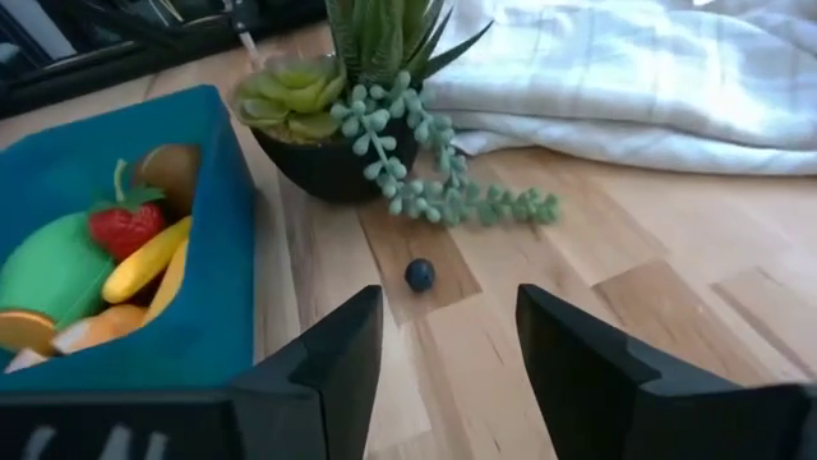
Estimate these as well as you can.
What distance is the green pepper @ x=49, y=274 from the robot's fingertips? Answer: 20 centimeters
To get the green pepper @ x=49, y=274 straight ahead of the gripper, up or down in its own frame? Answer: down
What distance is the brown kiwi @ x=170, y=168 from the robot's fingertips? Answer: 20 centimeters
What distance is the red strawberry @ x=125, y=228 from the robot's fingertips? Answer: 18 centimeters
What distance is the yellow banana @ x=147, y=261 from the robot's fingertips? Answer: 16 centimeters
